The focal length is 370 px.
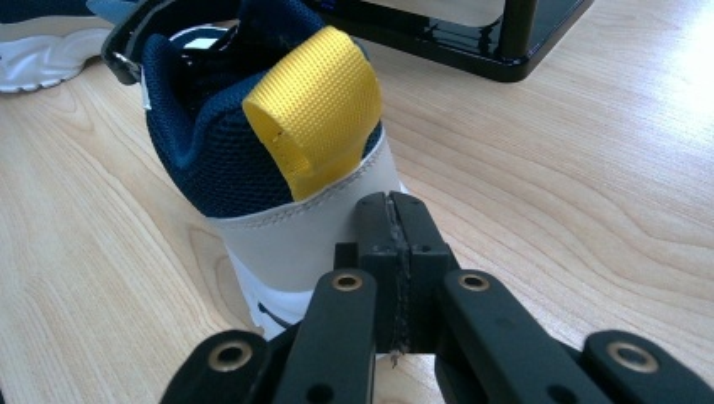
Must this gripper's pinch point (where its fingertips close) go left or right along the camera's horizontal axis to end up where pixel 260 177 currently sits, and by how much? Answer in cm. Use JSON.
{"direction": "left", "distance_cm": 3.7}

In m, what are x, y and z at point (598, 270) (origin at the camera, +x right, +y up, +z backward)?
(0.097, -0.027, -0.145)

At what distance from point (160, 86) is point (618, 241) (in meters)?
0.177

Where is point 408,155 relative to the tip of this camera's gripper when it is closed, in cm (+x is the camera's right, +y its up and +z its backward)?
(2.0, 3.4, -8.6)

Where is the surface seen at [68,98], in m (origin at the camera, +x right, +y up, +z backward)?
(-0.234, 0.085, -0.296)

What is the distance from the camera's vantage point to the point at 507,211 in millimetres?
168

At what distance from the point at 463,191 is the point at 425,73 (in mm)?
100

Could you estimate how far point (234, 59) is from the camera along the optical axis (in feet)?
0.363

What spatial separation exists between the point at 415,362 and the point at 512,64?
17.5 cm

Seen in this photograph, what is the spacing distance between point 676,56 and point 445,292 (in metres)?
0.243

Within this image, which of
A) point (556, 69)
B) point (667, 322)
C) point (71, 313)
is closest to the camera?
point (667, 322)

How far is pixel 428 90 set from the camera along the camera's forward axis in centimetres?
22.8

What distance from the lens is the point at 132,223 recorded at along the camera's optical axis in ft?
0.663

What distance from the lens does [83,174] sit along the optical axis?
235 mm

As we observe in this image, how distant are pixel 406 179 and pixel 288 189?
10.3 cm

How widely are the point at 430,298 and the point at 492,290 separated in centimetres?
1.4

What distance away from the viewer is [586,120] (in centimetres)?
19.3

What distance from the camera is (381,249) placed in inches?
3.16

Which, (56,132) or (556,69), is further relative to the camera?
(56,132)

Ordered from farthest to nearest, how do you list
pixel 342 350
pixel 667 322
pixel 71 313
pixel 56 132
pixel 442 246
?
pixel 56 132 → pixel 71 313 → pixel 667 322 → pixel 442 246 → pixel 342 350

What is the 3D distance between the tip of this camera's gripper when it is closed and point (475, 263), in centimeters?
6.3

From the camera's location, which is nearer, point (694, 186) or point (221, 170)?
point (221, 170)

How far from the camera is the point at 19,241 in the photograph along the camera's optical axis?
0.208 metres

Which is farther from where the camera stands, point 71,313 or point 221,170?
point 71,313

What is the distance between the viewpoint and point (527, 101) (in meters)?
0.208

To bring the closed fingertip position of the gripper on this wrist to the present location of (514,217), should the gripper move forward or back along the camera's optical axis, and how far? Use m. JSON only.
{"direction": "forward", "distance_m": 0.053}

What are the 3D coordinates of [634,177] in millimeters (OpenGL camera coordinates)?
(129, 12, -168)
